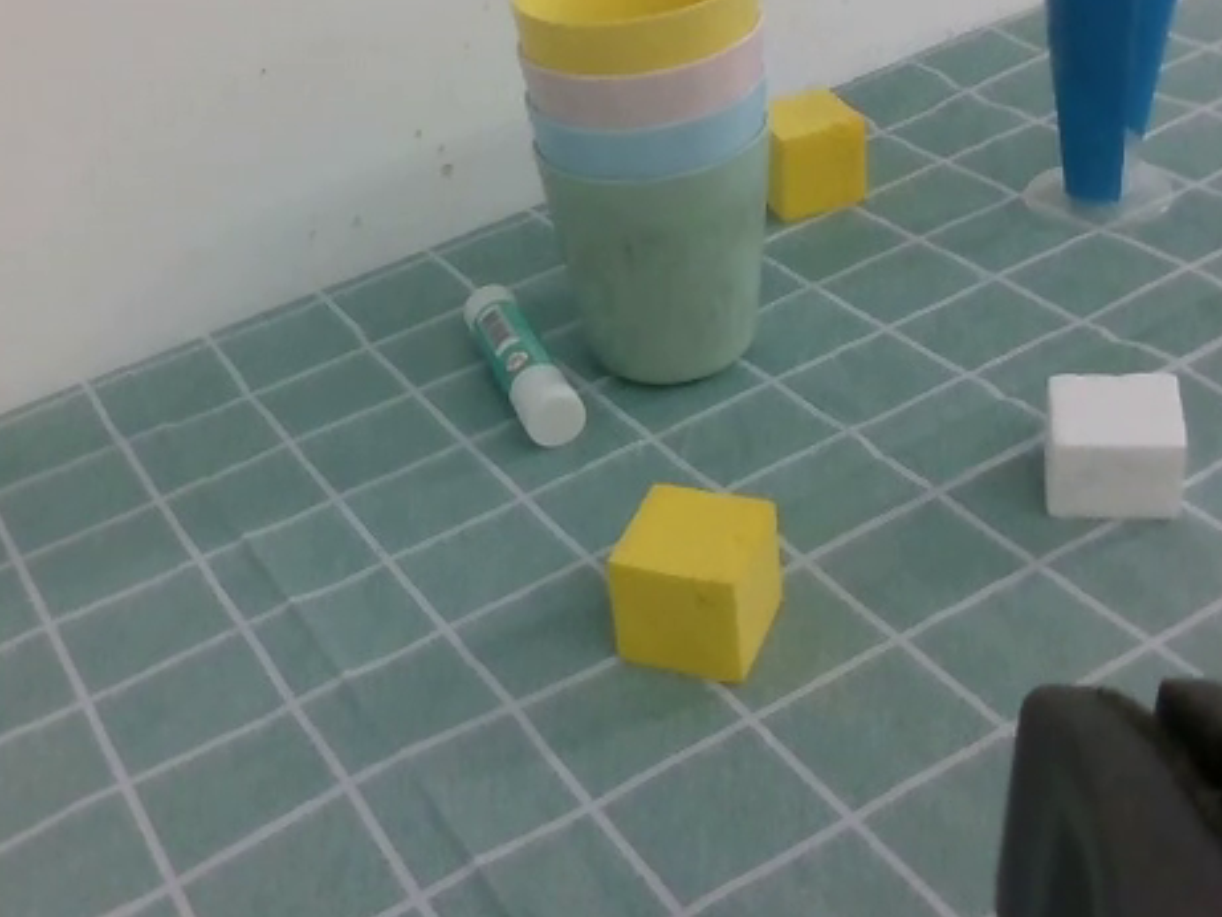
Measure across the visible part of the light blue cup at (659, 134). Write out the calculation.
Physical span ~ 7.0 cm
Edges: (536, 143), (760, 127)
Span in pixels = sqrt((760 - 536)**2 + (143 - 127)**2) = 225 px
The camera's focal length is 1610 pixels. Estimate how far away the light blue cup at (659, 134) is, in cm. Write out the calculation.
Distance = focal length * physical span / span in pixels = 1610 * 7.0 / 225 = 50.1 cm
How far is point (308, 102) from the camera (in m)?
0.60
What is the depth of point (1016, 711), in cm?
40.1
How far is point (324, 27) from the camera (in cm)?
59.4
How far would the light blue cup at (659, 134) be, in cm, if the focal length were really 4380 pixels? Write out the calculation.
Distance = focal length * physical span / span in pixels = 4380 * 7.0 / 225 = 136.3 cm
